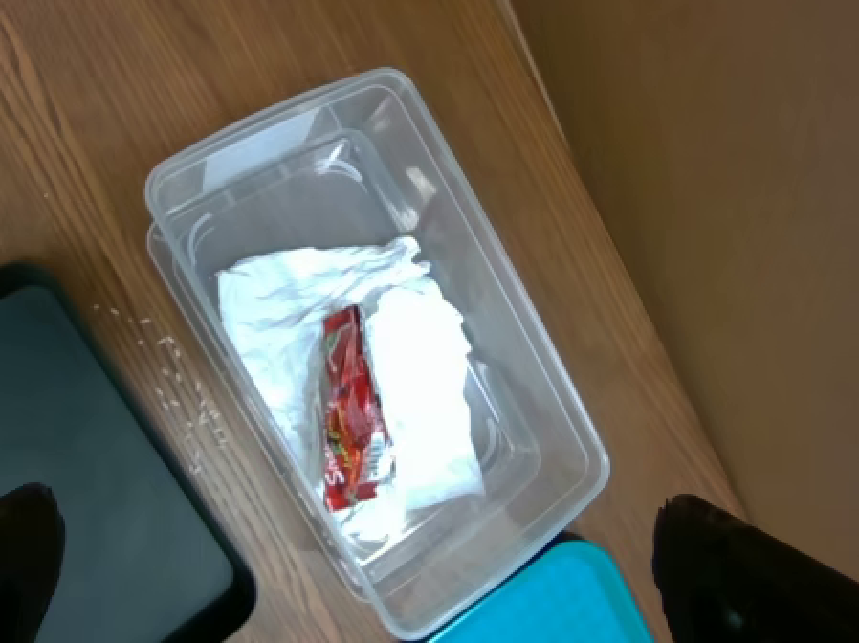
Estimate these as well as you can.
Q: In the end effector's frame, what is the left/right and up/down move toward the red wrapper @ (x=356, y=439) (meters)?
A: left 0.004 meters, then down 0.192 meters
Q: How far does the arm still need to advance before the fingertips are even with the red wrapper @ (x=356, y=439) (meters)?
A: 0.259 meters
